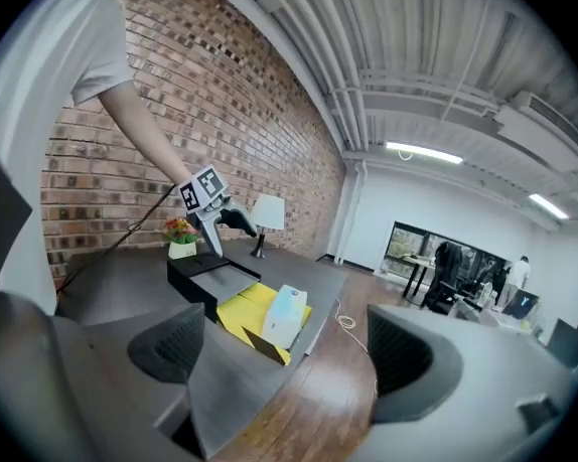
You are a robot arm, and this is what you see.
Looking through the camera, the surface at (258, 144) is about 1.01 meters away.
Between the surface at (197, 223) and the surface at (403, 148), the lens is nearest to the surface at (197, 223).
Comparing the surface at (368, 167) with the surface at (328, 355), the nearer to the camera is the surface at (328, 355).
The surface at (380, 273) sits 3.33 meters from the camera.
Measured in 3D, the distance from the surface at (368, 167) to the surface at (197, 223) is 3.92 meters.
